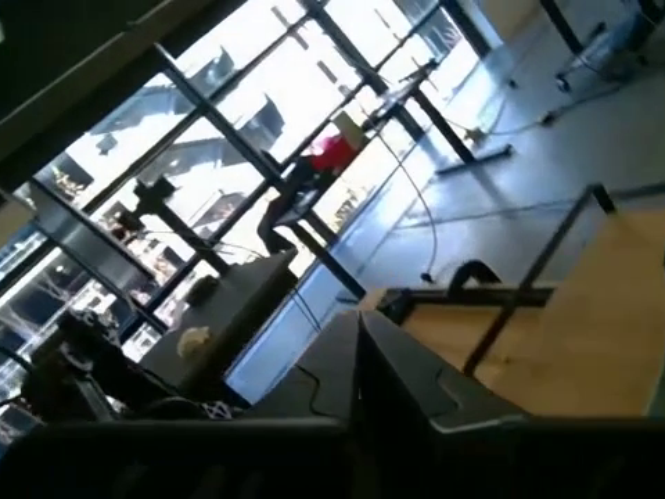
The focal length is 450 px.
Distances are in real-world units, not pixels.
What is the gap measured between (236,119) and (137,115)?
793 mm

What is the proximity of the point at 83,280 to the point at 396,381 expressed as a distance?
357.3cm

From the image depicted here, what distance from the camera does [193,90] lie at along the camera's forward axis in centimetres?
367.1

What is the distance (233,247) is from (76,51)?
6.062 ft

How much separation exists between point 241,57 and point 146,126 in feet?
3.487

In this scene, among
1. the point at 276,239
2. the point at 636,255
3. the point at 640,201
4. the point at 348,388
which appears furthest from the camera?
the point at 276,239

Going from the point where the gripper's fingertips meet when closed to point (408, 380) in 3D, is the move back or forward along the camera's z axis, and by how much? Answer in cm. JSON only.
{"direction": "back", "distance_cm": 4.0}

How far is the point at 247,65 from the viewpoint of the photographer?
3.900 m

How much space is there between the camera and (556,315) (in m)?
0.352

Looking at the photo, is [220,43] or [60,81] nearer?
[60,81]

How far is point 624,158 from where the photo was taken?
7.356 feet

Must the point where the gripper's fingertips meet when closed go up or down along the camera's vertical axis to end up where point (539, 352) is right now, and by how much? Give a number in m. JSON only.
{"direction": "down", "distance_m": 0.058}

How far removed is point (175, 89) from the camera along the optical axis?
3.644 m

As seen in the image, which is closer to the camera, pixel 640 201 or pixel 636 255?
pixel 636 255

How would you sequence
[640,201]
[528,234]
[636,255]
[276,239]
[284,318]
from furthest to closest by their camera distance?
[284,318], [276,239], [528,234], [640,201], [636,255]

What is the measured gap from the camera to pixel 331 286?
3.432m

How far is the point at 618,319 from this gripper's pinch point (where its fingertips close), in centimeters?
27.7

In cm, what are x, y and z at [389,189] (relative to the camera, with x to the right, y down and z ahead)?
(49.6, -52.5, 393.3)

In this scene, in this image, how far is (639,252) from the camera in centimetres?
34.4

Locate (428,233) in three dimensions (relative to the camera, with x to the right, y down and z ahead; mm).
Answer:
(659, -110, 3114)

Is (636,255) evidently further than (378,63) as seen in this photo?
No

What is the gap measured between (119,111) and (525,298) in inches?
141.80

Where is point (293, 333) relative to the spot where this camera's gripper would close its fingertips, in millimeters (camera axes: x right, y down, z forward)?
(-298, 593, 3163)

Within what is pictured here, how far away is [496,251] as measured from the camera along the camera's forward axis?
2.395m

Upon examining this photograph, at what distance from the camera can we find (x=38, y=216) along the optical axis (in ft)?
9.876

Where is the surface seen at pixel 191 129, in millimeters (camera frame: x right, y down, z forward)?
(-1164, -989, 3661)

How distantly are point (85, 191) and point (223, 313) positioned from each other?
273.1cm
